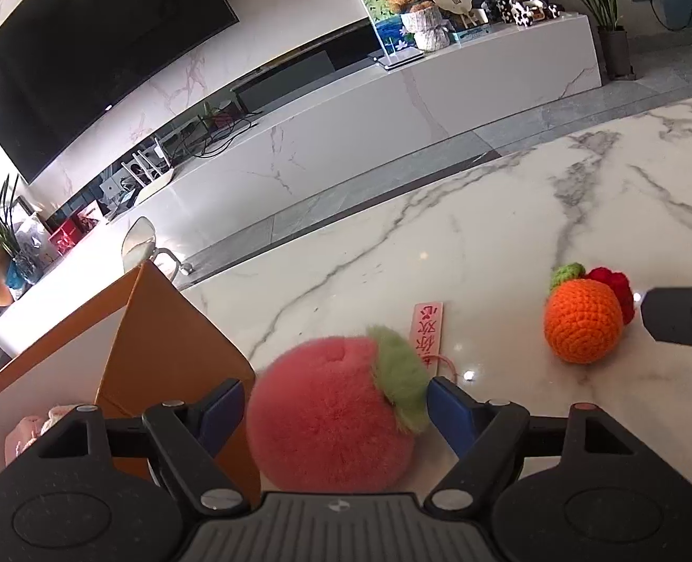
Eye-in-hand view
the spot at pixel 133,56 or the spot at pixel 606,208 nearer to camera
Reply in plain English.
That would be the spot at pixel 606,208.
Distance of the spot at pixel 606,208 relative to the spot at pixel 114,30? Reply in plain English.
Roughly 1548 millimetres in a straight line.
Compute the norm of the vector from the spot at pixel 350,480 to the spot at pixel 220,18. Reply in plain English.
Somewhere around 1417 millimetres.
100 millimetres: is the spot at pixel 354,438 farther than that from the camera? (yes/no)
Yes
Which sits further from the lens, the spot at pixel 350,480 or the spot at pixel 349,154? Reply in plain English.
the spot at pixel 349,154
How distant is the spot at pixel 349,154 from the spot at pixel 354,438? Reply in plain English.
~1262 millimetres
